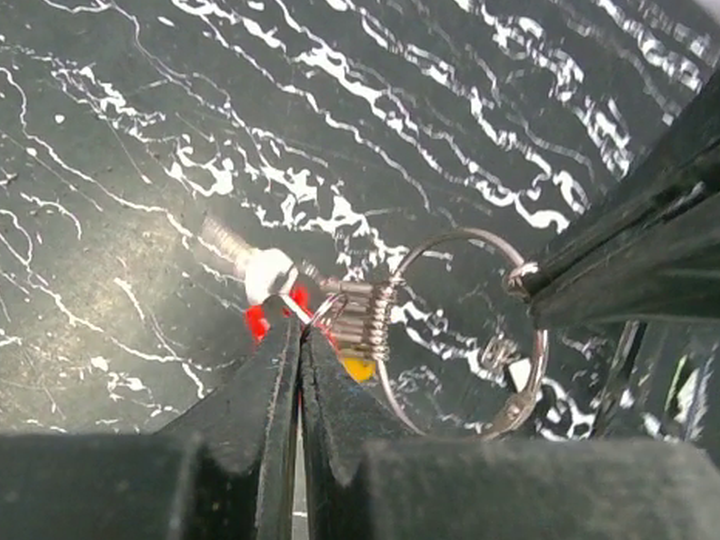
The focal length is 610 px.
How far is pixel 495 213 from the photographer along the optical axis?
1.544 ft

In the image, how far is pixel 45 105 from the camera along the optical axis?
0.339 meters

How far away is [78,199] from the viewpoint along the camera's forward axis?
0.334 meters

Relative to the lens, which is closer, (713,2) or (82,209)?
(82,209)

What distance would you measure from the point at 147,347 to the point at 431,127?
0.267 m

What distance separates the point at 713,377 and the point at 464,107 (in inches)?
11.98

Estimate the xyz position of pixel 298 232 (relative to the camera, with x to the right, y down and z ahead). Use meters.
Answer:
(-0.040, -0.025, 0.392)

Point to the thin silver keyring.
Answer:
(468, 334)

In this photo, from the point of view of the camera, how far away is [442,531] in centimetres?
3.1

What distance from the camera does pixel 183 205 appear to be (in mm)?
361

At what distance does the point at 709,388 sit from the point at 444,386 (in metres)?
0.257

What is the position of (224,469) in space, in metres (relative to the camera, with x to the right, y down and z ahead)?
(-0.009, 0.013, 0.040)

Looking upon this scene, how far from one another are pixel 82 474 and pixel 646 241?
17.0 cm

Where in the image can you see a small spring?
(363, 320)

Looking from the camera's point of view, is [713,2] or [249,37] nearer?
[249,37]

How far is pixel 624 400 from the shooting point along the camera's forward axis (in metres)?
0.481

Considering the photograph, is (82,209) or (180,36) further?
(180,36)

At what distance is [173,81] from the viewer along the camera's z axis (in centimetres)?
38.0

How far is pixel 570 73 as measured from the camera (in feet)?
1.820
